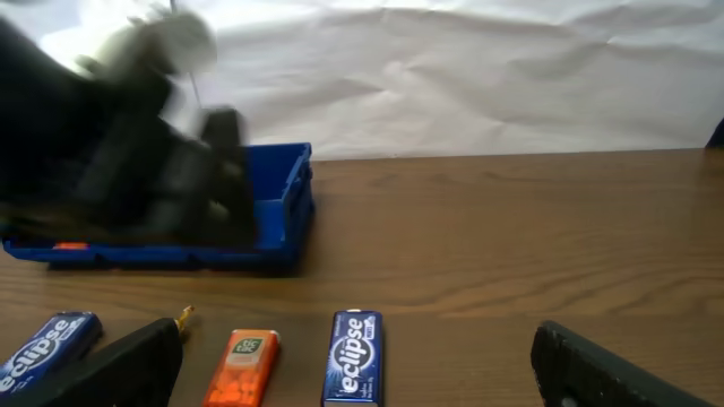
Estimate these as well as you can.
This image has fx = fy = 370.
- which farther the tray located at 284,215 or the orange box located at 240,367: the tray
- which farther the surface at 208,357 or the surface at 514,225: the surface at 514,225
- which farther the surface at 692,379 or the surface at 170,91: the surface at 692,379
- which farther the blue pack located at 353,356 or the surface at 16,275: the surface at 16,275
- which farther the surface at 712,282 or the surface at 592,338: the surface at 712,282
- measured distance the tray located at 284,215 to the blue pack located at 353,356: 5.9in
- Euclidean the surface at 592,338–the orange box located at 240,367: 10.7in
